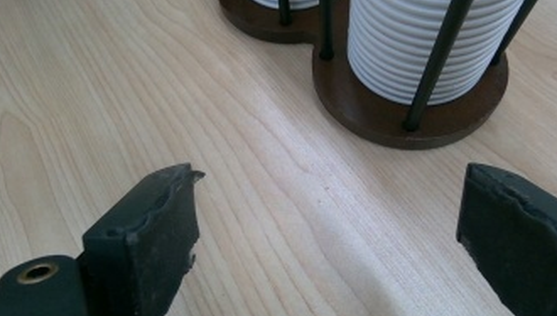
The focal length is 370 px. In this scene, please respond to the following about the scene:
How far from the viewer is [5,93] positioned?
9.67 inches

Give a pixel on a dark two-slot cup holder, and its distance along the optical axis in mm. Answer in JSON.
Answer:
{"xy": [412, 110], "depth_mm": 167}

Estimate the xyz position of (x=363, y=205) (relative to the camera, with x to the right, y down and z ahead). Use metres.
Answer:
(0.042, 0.023, 0.179)

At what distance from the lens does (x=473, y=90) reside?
0.19 m

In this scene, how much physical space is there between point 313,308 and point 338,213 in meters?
0.05

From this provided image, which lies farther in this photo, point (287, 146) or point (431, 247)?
point (287, 146)

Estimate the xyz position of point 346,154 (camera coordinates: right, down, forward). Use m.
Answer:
(0.037, -0.002, 0.193)

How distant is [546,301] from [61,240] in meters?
0.20

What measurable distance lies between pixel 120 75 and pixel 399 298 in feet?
0.69

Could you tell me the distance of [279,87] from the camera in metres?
0.22

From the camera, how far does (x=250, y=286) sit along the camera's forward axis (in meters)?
0.17

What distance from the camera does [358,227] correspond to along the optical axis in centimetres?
17.4

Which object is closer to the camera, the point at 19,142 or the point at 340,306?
the point at 340,306

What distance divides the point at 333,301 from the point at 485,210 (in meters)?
0.10

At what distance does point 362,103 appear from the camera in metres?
0.19

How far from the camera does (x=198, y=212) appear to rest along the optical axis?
0.19 meters

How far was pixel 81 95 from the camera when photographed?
0.24 metres
